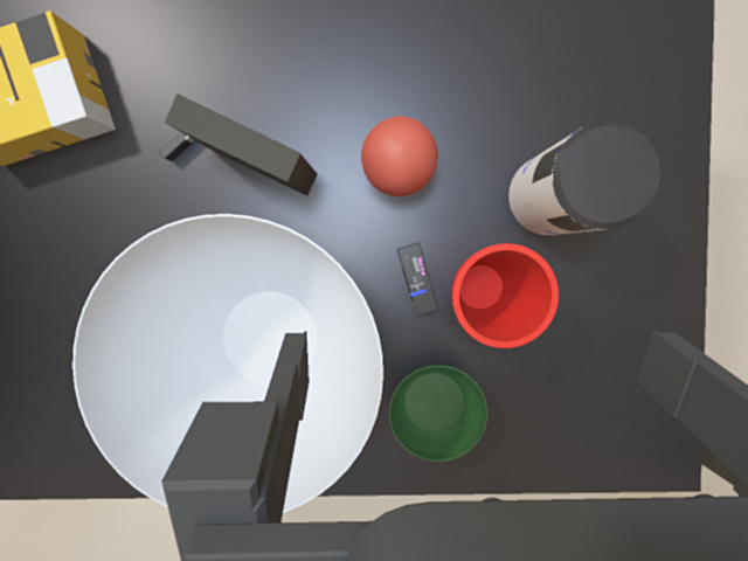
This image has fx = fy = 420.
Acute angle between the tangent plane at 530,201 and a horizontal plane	90 deg
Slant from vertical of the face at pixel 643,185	90 deg
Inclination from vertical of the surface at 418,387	89 deg
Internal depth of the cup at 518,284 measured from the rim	82 millimetres
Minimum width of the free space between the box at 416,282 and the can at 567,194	93 millimetres
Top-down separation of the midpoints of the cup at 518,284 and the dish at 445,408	121 millimetres
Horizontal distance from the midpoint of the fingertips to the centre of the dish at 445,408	116 millimetres
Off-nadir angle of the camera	4 deg
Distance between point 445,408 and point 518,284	140 millimetres
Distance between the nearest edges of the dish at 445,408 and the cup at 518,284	43 millimetres
